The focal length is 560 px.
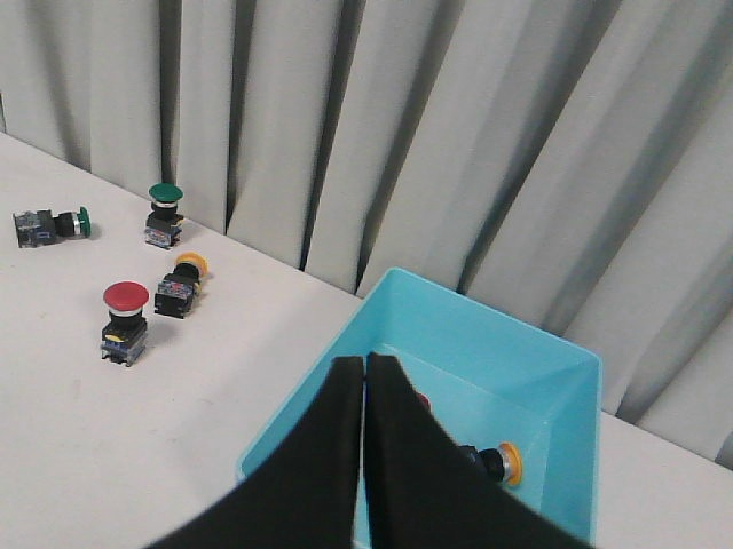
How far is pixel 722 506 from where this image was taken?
582 mm

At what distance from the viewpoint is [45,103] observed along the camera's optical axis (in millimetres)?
788

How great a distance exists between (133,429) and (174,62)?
43.9cm

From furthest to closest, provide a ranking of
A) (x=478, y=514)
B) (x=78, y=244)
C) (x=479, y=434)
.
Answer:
(x=78, y=244) → (x=479, y=434) → (x=478, y=514)

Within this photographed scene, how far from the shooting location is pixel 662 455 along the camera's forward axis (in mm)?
619

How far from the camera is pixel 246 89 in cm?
66.7

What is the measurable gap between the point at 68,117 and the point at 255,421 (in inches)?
21.92

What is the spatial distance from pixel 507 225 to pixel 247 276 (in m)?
0.322

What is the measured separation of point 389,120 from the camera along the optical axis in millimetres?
593

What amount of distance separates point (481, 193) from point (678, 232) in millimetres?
185

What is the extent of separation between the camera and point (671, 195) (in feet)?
1.697

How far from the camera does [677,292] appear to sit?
0.555 metres

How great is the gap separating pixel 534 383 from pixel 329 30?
429 millimetres

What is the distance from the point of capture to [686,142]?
51.1cm

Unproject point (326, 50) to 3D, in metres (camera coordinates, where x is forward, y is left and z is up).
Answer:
(0.592, 0.037, 0.220)

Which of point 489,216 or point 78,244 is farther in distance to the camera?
point 78,244

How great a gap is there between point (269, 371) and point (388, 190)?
9.51 inches

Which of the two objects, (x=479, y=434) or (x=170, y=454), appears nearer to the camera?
(x=170, y=454)

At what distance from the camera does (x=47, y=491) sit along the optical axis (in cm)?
42.7

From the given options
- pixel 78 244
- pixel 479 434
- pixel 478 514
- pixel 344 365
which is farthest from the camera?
pixel 78 244

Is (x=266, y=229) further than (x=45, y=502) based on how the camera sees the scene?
Yes

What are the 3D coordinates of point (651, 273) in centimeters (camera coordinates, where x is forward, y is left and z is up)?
(55.6, -28.2, -1.3)

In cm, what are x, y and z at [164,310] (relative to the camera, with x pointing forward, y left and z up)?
(61.0, 21.4, -5.3)
